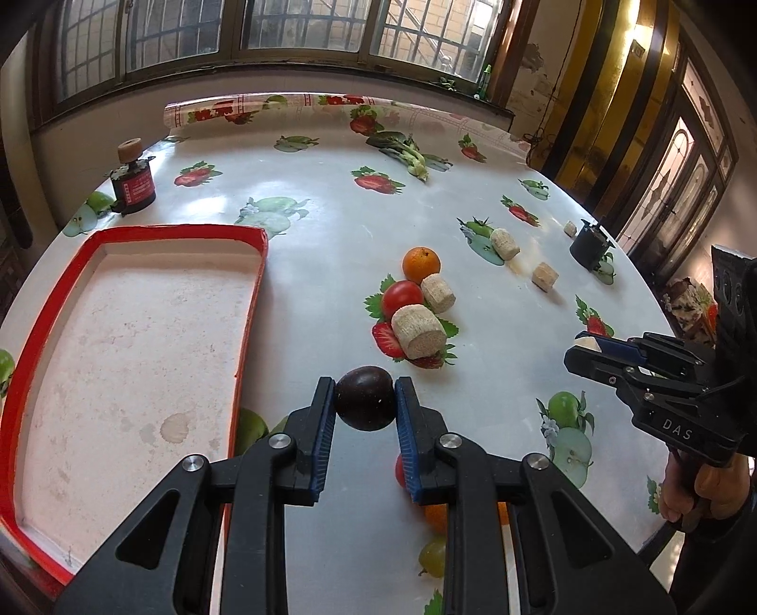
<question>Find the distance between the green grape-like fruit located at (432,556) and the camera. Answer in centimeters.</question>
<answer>11.2 centimeters</answer>
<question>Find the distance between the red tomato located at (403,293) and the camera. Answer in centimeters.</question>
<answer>22.1 centimeters</answer>
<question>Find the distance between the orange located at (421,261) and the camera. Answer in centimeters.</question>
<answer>25.0 centimeters</answer>
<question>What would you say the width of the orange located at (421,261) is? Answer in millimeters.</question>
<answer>34 millimeters</answer>
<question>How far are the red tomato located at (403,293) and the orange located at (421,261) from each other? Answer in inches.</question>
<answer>1.9 inches</answer>
